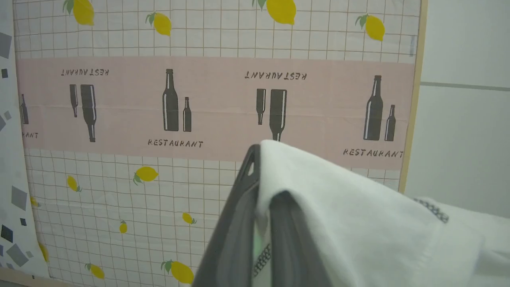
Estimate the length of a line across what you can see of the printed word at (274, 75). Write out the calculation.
True span ≈ 17.1 cm
Endpoints: (246, 75), (306, 76)
Span in the image = √((306 − 246)² + (76 − 75)²) = 60 px
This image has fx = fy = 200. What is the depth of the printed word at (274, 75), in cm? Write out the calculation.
Distance from the camera = focal length × true span ÷ span in the image = 200 × 17.1 ÷ 60 = 57.0 cm
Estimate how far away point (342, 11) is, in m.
0.516
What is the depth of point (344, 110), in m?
0.554
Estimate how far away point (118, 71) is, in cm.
57.6
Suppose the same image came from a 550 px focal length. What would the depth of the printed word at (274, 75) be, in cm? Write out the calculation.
Distance from the camera = focal length × true span ÷ span in the image = 550 × 17.1 ÷ 60 = 156.8 cm
